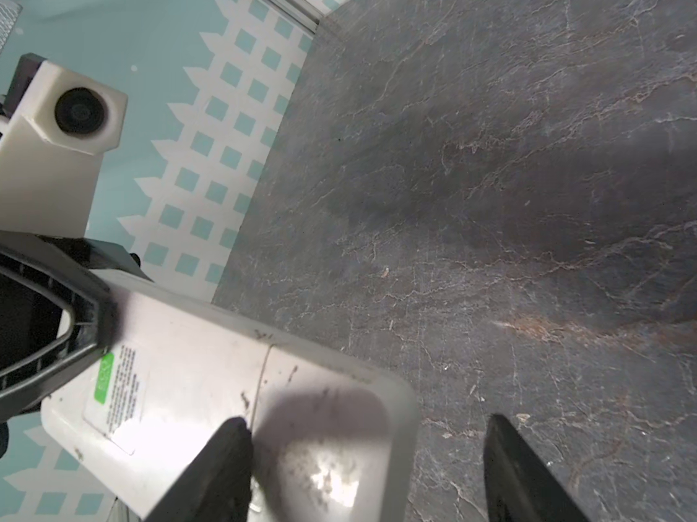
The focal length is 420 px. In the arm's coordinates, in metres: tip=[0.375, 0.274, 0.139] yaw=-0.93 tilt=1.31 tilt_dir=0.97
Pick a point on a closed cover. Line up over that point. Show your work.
Closed cover: pixel (332, 433)
Going straight down, the gripper lands at: (364, 446)
Error right in the image ~ 0.002 m
Error up in the image ~ 0.001 m
Image right, in the arm's axes = (cos(yaw), sin(yaw)) = (cos(-0.93), sin(-0.93)) = (0.598, -0.802)
Image up, in the arm's axes = (-sin(yaw), cos(yaw)) = (0.802, 0.598)
Move = error right * image right + error up * image up = 0.002 * (0.598, -0.802) + 0.001 * (0.802, 0.598) = (0.002, -0.001) m
Goal = tip + move = (0.375, 0.274) + (0.002, -0.001) = (0.377, 0.273) m
Distance to move = sqrt(0.002**2 + (-0.001)**2) = 0.002 m
Lined up already (within 0.02 m)? 0.002 < 0.02, so yes
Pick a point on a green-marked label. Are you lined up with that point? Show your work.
Green-marked label: pixel (116, 394)
Going straight down, the gripper lands at: (364, 446)
Error right in the image ~ -0.071 m
Error up in the image ~ 0.020 m
Image right, in the arm's axes = (cos(yaw), sin(yaw)) = (cos(-0.93), sin(-0.93)) = (0.598, -0.802)
Image up, in the arm's axes = (-sin(yaw), cos(yaw)) = (0.802, 0.598)
Move = error right * image right + error up * image up = -0.071 * (0.598, -0.802) + 0.020 * (0.802, 0.598) = (-0.026, 0.069) m
Goal = tip + move = (0.375, 0.274) + (-0.026, 0.069) = (0.349, 0.343) m
Distance to move = sqrt((-0.026)**2 + 0.069**2) = 0.074 m
Lined up (within 0.02 m)? 0.074 >= 0.02, so no
